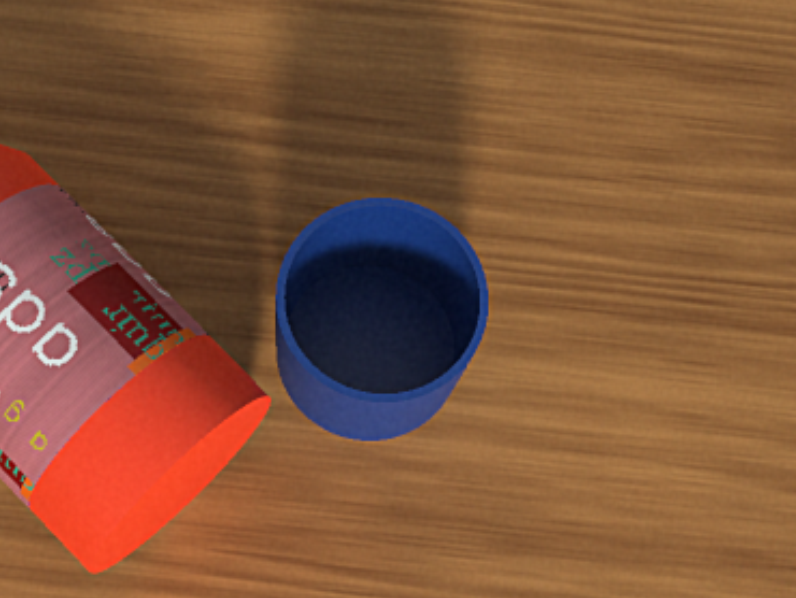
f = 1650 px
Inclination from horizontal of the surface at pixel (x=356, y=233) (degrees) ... 89°
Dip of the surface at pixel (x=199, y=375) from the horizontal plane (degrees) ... 38°
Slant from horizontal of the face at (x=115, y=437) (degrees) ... 12°
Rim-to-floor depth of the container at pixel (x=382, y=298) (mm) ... 33 mm
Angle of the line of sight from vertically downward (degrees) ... 17°
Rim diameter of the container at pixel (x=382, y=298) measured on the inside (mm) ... 33 mm
